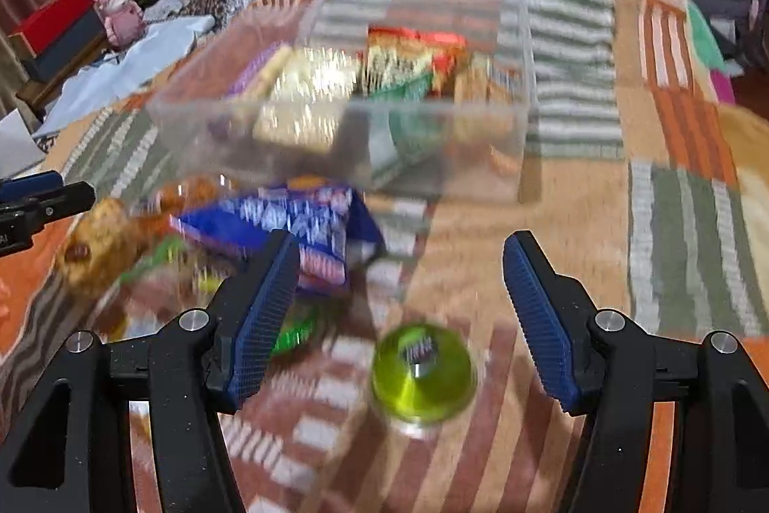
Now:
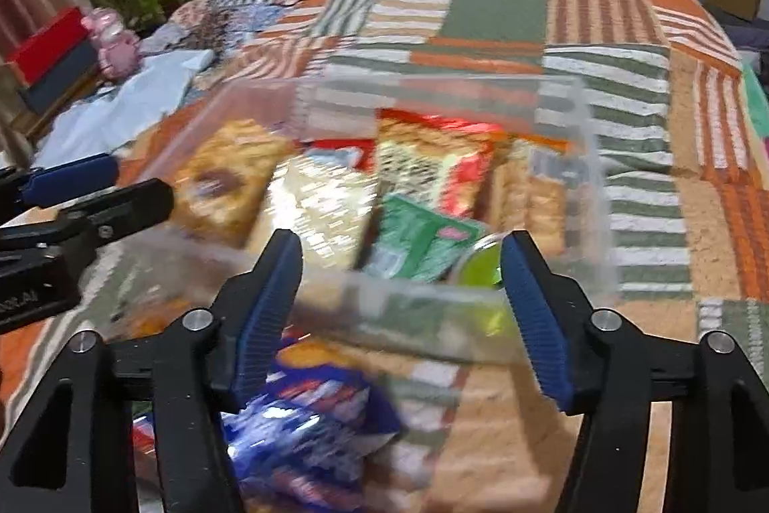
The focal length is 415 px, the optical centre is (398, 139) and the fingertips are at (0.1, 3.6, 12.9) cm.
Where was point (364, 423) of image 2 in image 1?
[350, 223]
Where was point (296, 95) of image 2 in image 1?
[298, 25]
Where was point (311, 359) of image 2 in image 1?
[310, 186]
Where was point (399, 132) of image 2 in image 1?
[384, 42]
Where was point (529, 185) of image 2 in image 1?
[487, 84]
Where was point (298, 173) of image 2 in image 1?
[304, 59]
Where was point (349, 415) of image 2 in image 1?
[340, 208]
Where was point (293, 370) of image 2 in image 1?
[296, 189]
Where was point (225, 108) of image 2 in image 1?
[238, 38]
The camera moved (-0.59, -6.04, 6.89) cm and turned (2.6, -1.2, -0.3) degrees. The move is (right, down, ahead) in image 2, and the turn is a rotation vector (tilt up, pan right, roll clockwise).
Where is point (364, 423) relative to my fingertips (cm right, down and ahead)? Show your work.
Same point in image 1: (350, 223)
Lens distortion: too large to triangulate
Estimated depth ≈ 14.2 cm
Right of the camera ≈ -1.4 cm
Down from the camera ≈ 11.7 cm
From the fingertips = (right, down, depth) − fingertips = (-1.4, 11.7, 14.2) − (0.1, 3.6, 12.9) = (-1.5, 8.1, 1.3) cm
Between the fingers? no
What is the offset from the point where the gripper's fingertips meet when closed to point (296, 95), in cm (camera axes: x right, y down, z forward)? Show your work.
Same point in image 1: (298, 25)
Lens distortion: too large to triangulate
Estimated depth ≈ 32.2 cm
Right of the camera ≈ -8.2 cm
Down from the camera ≈ -3.5 cm
From the fingertips = (right, down, depth) − fingertips = (-8.2, -3.5, 32.2) − (0.1, 3.6, 12.9) = (-8.3, -7.1, 19.3) cm
Between the fingers? no
